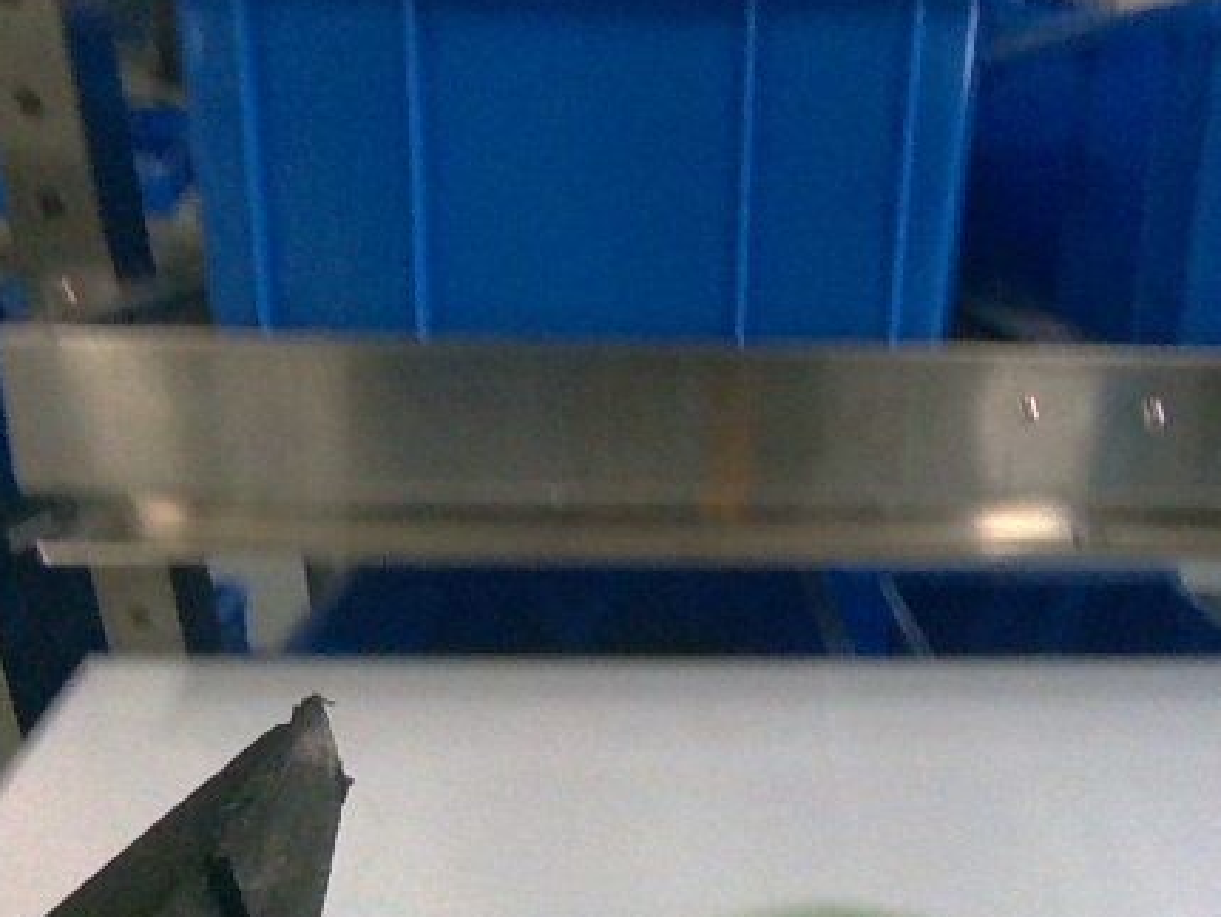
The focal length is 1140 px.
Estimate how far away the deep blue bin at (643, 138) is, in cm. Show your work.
Physical span ≈ 30.7 cm
Edge pixels: (195, 127), (967, 147)
Span in pixels = √((967 − 195)² + (147 − 127)²) = 772 px
Depth = focal length × physical span / span in pixels = 1140 × 30.7 / 772 = 45.3 cm
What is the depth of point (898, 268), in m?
0.473
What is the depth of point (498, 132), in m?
0.449
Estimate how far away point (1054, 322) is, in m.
0.564
